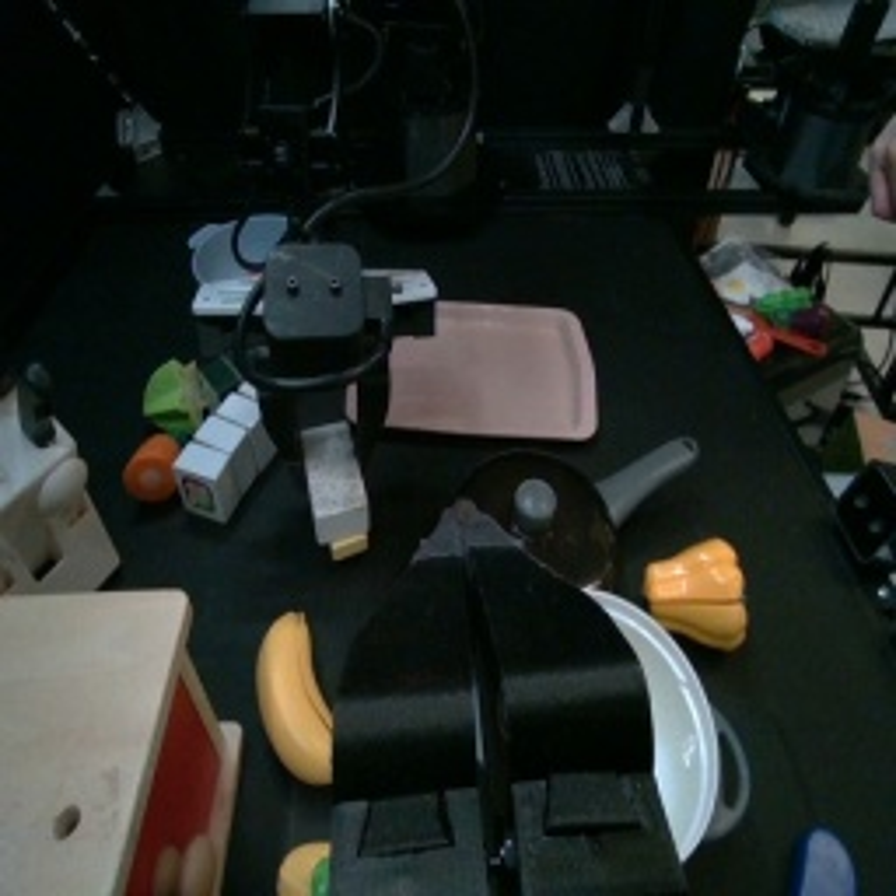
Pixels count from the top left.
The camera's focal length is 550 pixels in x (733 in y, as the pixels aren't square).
From the viewpoint of this photo, the pink tray is 50.2 cm away.
In reality, the banana is 3.5 cm wide.
The actual distance between the pink tray @ column 488, row 369 and the white plate @ column 684, row 719 is close to 28.9 cm.
The banana @ column 288, row 687 and the black pan @ column 551, row 526 sit about 17.3 cm from each other.
The camera sees the black pan at a depth of 35.3 cm.
